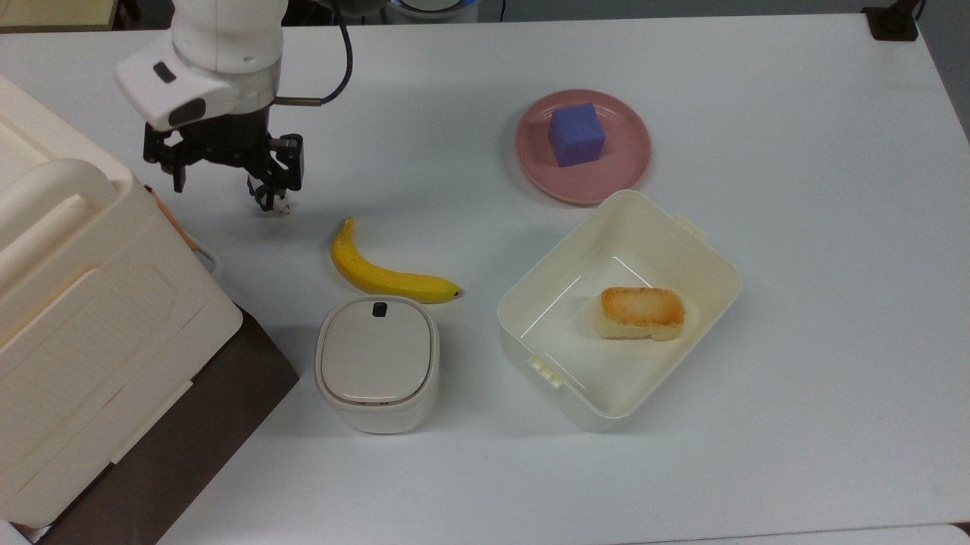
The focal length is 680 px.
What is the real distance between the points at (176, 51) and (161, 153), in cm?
16.4
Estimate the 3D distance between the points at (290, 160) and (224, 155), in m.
0.06
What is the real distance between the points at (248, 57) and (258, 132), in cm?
10.5
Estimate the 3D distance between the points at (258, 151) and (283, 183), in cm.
5.4
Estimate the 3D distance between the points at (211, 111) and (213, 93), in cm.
2.1
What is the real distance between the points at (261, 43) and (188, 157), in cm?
18.4
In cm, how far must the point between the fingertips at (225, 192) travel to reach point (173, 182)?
5.2
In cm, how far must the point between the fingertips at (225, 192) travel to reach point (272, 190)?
6.3
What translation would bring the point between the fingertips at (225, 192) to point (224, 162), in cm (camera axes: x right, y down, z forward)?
2.1, -2.3, -5.8
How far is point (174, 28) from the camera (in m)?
0.53
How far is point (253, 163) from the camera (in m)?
0.67
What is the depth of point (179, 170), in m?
0.69
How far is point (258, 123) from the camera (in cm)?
61.3
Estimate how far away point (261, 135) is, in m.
0.64
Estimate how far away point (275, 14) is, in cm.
51.4
